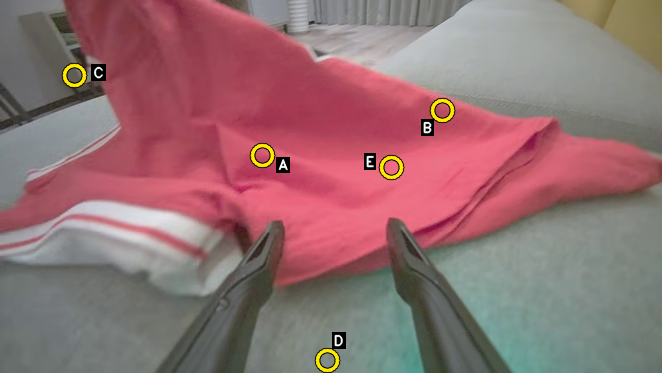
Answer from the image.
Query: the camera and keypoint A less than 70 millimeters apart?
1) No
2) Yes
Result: 1) No
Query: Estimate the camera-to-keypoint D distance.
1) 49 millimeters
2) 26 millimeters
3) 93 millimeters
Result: 3) 93 millimeters
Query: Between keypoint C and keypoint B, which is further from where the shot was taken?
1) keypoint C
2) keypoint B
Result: 1) keypoint C
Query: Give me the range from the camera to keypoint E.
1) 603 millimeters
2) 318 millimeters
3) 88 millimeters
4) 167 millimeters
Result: 4) 167 millimeters
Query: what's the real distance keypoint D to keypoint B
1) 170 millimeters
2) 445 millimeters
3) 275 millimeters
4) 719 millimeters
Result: 1) 170 millimeters
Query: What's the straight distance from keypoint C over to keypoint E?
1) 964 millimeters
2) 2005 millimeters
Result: 2) 2005 millimeters
